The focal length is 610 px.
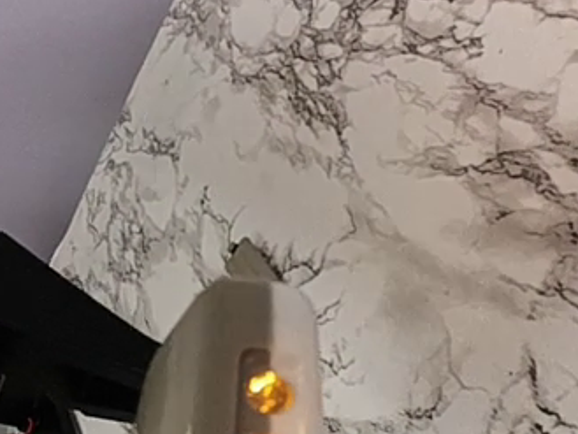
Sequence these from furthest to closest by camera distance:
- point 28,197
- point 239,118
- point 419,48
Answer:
1. point 28,197
2. point 239,118
3. point 419,48

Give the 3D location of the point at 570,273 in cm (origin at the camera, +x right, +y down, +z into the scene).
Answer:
(10.2, 2.0, 20.3)

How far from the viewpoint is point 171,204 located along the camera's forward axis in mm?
456

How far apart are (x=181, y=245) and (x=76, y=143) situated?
1.034ft

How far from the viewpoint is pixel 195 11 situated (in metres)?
0.548

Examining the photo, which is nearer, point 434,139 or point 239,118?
point 434,139

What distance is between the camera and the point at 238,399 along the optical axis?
0.205 ft

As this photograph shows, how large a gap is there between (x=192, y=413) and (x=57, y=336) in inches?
2.63

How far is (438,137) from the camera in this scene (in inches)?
10.76

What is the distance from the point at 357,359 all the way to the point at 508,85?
0.137 m

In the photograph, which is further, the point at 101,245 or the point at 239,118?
the point at 101,245

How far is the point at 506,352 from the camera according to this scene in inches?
8.40

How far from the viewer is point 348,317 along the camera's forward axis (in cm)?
28.1

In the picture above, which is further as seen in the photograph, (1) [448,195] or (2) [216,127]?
(2) [216,127]

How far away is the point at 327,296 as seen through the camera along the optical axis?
296 mm

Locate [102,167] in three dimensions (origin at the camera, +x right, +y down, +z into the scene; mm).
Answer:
(-193, -51, 606)

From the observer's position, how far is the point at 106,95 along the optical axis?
0.665 m

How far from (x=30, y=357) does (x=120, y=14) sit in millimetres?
597

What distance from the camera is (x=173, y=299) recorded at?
1.346 ft

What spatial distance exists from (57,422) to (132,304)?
129mm

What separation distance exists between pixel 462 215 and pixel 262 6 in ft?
0.882

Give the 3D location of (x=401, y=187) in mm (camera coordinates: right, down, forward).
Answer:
(53, -14, 283)

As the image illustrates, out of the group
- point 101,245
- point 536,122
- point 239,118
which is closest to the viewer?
point 536,122
